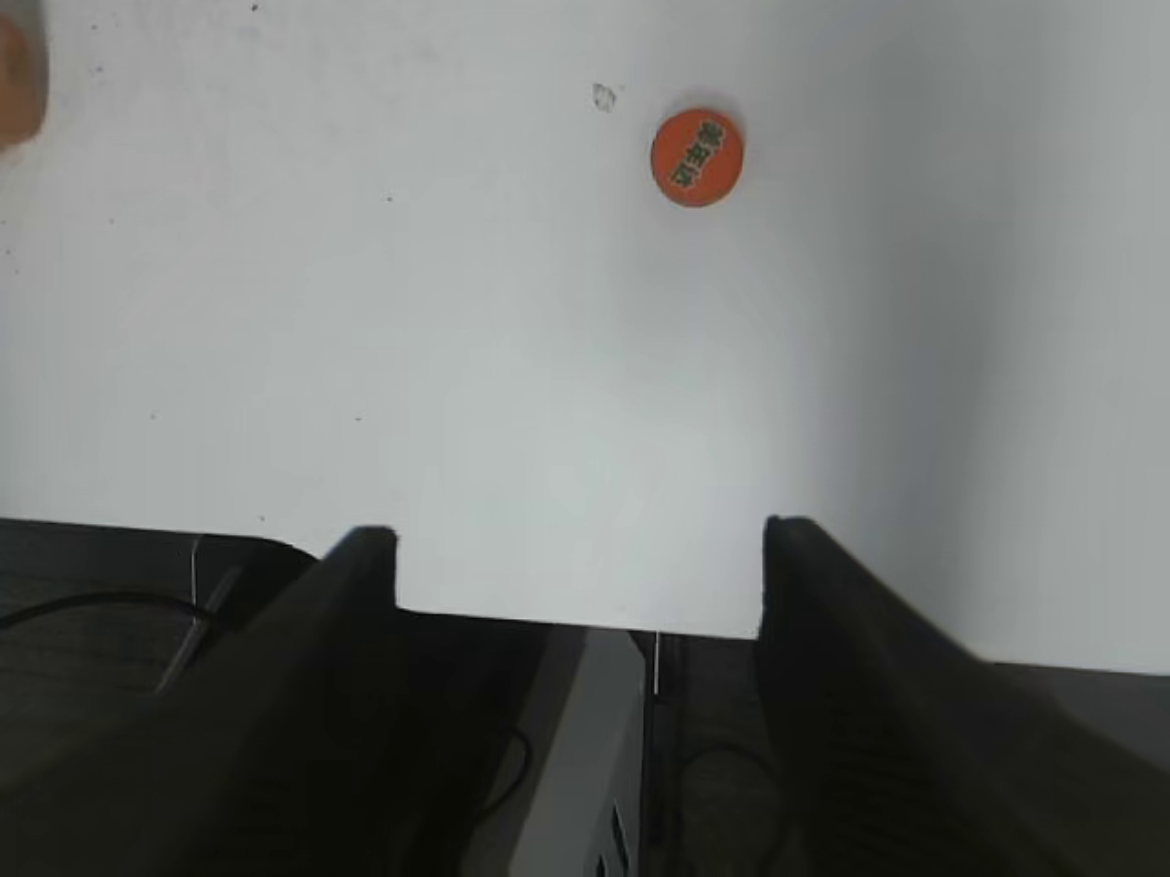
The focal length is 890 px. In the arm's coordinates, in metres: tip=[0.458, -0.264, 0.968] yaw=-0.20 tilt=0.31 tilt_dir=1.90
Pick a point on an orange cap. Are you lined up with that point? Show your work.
Orange cap: at (697, 154)
Spot straight below the gripper: (658, 395)
Error right in the picture ≈ 0.012 m
Error up in the picture ≈ 0.077 m
Picture right, in the arm's axes = (cos(yaw), sin(yaw)) = (cos(-0.20), sin(-0.20)) = (0.980, -0.199)
Picture up, in the arm's axes = (-sin(yaw), cos(yaw)) = (0.199, 0.980)
Move = error right × picture right + error up × picture up = 0.012 × (0.980, -0.199) + 0.077 × (0.199, 0.980) = (0.027, 0.073) m
New position = tip + move = (0.458, -0.264) + (0.027, 0.073) = (0.485, -0.191) m
Distance to move = √(0.027² + 0.073²) = 0.078 m
Lined up (within 0.02 m)? 0.078 ≥ 0.02, so no
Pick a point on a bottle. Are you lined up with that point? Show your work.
Bottle: at (22, 99)
Spot straight below the gripper: (658, 395)
Error right in the picture ≈ -0.215 m
Error up in the picture ≈ 0.099 m
Picture right, in the arm's axes = (cos(yaw), sin(yaw)) = (cos(-0.20), sin(-0.20)) = (0.980, -0.199)
Picture up, in the arm's axes = (-sin(yaw), cos(yaw)) = (0.199, 0.980)
Move = error right × picture right + error up × picture up = -0.215 × (0.980, -0.199) + 0.099 × (0.199, 0.980) = (-0.191, 0.140) m
New position = tip + move = (0.458, -0.264) + (-0.191, 0.140) = (0.267, -0.124) m
Distance to move = √((-0.191)² + 0.140²) = 0.237 m
Lined up (within 0.02 m)? 0.237 ≥ 0.02, so no
